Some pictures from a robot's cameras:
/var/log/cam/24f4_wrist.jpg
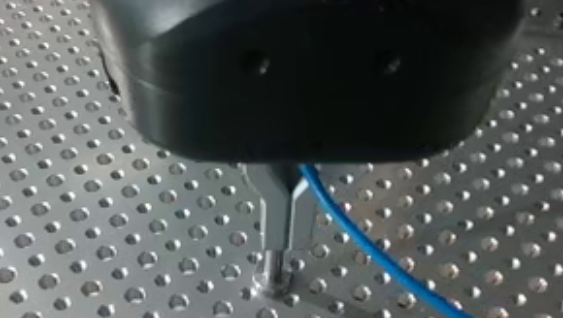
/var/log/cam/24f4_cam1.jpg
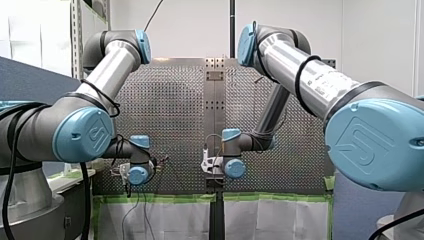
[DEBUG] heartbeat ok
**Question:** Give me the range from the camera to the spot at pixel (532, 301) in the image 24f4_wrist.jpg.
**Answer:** 10.7 inches

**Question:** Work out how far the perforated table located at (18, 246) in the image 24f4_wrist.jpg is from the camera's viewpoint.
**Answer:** 10.7 inches

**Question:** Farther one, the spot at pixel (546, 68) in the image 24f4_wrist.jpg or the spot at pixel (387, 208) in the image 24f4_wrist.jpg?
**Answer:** the spot at pixel (546, 68) in the image 24f4_wrist.jpg

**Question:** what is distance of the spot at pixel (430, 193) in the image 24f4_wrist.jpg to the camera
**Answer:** 12.4 inches

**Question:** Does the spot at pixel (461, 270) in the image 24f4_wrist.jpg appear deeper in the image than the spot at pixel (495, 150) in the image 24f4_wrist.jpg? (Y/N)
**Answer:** N

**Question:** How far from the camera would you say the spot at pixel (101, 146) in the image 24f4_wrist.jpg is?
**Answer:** 12.7 inches

